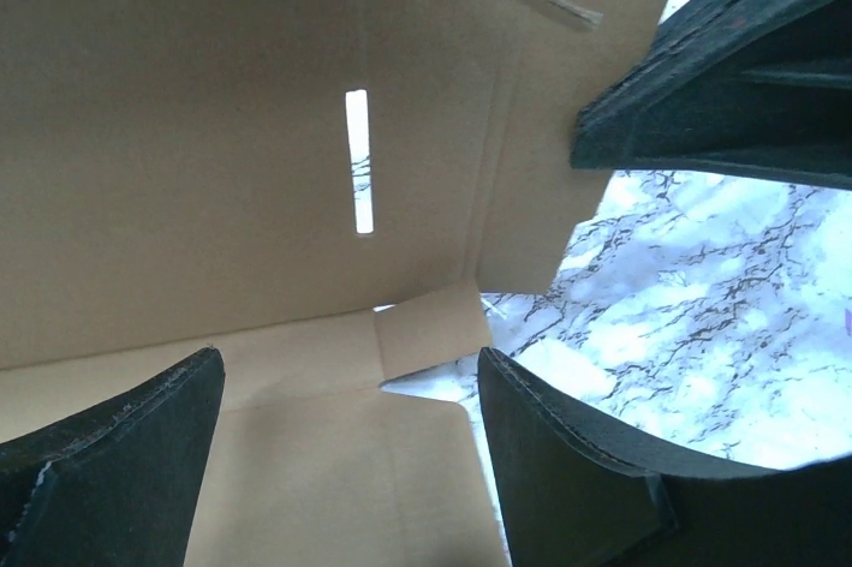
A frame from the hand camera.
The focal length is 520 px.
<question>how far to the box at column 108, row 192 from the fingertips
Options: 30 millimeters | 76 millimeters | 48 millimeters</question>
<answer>76 millimeters</answer>
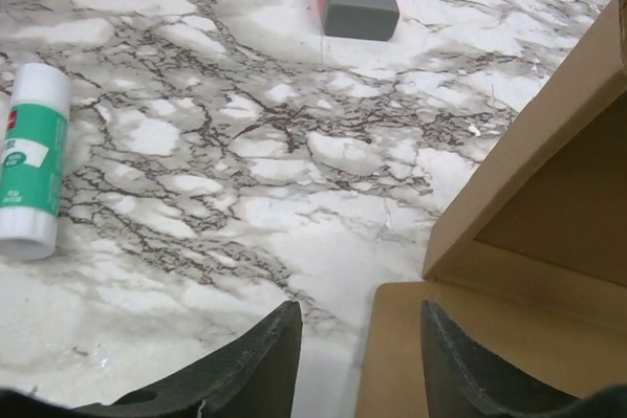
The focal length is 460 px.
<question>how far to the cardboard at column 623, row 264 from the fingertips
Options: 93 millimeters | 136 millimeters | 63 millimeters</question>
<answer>136 millimeters</answer>
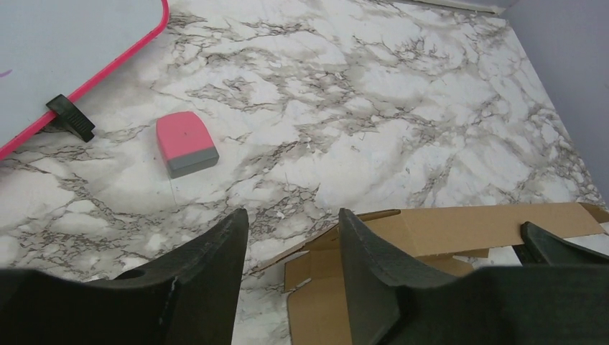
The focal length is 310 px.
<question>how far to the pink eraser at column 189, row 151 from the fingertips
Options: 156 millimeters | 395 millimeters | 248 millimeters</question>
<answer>156 millimeters</answer>
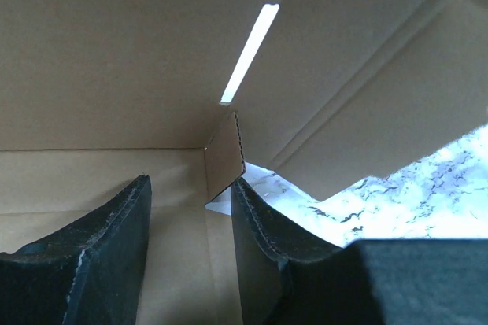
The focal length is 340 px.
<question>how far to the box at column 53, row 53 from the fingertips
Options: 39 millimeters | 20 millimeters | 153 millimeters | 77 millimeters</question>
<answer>77 millimeters</answer>
